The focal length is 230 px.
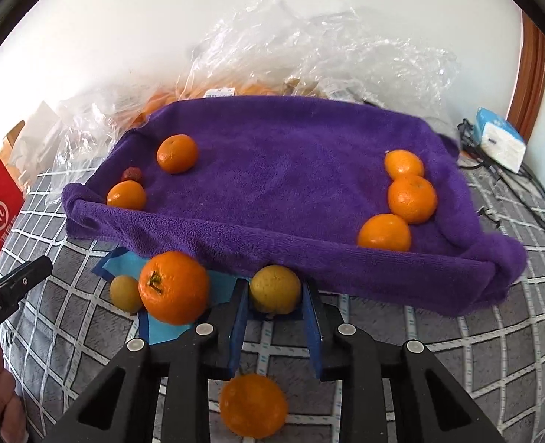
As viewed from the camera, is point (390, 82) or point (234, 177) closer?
point (234, 177)

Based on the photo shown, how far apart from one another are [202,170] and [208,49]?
0.248 m

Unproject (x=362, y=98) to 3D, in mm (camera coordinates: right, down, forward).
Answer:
(117, -162, 251)

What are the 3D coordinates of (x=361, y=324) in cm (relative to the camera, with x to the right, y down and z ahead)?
(5.0, 5.8, 11.3)

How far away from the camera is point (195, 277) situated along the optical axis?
11.1 centimetres

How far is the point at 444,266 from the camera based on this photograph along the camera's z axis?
0.094 m

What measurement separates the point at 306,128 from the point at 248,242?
7.26 inches

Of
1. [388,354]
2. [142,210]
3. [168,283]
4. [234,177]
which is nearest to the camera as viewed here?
[388,354]

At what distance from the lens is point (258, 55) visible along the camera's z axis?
290 millimetres

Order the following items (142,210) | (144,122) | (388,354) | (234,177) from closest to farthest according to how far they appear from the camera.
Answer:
(388,354) < (142,210) < (234,177) < (144,122)

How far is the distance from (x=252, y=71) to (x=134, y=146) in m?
0.212

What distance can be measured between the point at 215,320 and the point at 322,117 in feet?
0.788

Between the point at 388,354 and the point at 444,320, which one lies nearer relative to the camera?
the point at 388,354

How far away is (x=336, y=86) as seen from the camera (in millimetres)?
258

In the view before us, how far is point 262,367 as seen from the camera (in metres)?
0.103

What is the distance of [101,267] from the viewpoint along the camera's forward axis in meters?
0.143

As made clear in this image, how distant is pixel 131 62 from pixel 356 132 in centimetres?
46.7

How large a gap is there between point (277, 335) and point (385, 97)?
0.323m

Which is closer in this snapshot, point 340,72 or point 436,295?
point 436,295

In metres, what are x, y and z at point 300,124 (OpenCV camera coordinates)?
(0.033, -0.113, 0.249)

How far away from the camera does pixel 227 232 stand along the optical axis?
11.7 centimetres

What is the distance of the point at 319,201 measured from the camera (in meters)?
0.169

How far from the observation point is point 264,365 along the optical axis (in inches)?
4.07
